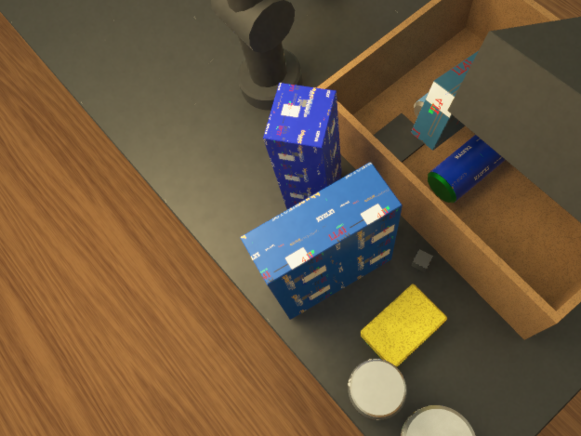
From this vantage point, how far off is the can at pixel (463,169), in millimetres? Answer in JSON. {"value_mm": 714}
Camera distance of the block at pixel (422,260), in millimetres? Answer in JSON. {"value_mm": 713}
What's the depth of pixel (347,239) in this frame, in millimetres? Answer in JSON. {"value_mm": 554}
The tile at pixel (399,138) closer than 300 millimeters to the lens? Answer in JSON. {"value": false}
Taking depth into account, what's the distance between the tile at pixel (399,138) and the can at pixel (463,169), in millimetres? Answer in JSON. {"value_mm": 118}
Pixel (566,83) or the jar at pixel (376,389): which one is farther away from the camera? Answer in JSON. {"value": "jar at pixel (376,389)"}
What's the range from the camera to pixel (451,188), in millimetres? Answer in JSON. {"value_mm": 711}
